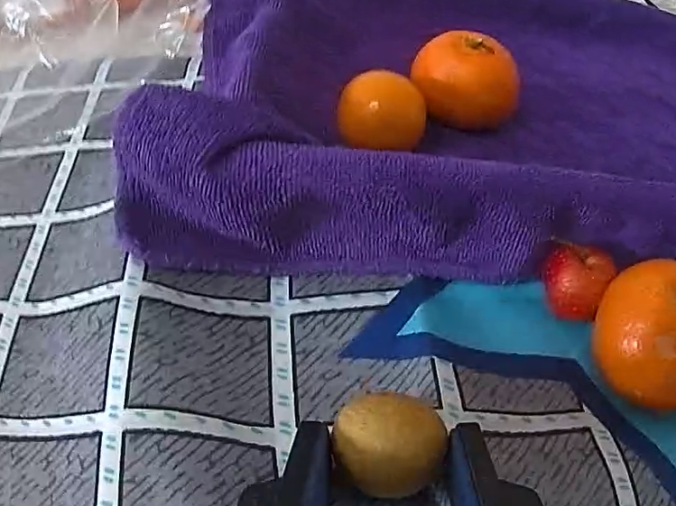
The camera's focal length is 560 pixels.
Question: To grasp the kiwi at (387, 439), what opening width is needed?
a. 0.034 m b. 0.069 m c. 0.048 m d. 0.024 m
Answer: d. 0.024 m

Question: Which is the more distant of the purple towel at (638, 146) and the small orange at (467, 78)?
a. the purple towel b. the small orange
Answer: a. the purple towel

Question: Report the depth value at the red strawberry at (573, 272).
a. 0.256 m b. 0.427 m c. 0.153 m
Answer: c. 0.153 m

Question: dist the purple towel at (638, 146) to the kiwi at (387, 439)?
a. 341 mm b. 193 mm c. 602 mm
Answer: b. 193 mm

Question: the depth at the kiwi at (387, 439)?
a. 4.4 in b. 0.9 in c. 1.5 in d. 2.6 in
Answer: a. 4.4 in

